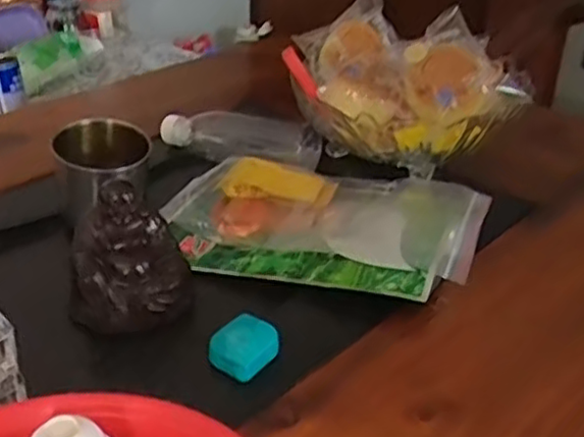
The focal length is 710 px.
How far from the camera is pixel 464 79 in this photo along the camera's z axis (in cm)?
61.0

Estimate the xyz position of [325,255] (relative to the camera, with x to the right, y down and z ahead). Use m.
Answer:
(0.027, 0.029, 0.567)

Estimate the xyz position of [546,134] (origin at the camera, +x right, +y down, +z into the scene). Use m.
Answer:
(0.287, -0.094, 0.805)

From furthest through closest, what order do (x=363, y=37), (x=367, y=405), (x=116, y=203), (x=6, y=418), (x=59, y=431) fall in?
1. (x=363, y=37)
2. (x=116, y=203)
3. (x=367, y=405)
4. (x=6, y=418)
5. (x=59, y=431)

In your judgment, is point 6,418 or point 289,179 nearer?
point 6,418

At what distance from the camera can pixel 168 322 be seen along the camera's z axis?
1.748 feet

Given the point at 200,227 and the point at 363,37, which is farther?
the point at 363,37

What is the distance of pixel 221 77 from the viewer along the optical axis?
1538 millimetres

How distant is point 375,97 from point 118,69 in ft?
3.22

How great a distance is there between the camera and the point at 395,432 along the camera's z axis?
17.00 inches

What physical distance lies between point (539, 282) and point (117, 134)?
0.62 metres

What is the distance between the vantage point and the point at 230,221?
637 mm

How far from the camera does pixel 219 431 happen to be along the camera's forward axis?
0.40 meters

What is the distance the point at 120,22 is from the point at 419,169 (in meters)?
1.18

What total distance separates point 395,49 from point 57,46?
87.2 cm

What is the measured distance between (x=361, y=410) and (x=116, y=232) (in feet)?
0.75

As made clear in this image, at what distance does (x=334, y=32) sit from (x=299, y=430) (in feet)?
1.51

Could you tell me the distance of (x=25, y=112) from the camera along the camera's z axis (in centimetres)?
89.8

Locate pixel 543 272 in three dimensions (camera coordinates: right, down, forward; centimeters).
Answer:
(33.6, 7.2, 95.3)

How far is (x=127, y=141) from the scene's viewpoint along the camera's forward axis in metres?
0.67

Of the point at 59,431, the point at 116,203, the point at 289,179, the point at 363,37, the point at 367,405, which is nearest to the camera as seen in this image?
the point at 59,431

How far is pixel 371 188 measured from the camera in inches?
27.35

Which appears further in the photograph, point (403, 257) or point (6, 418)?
point (403, 257)
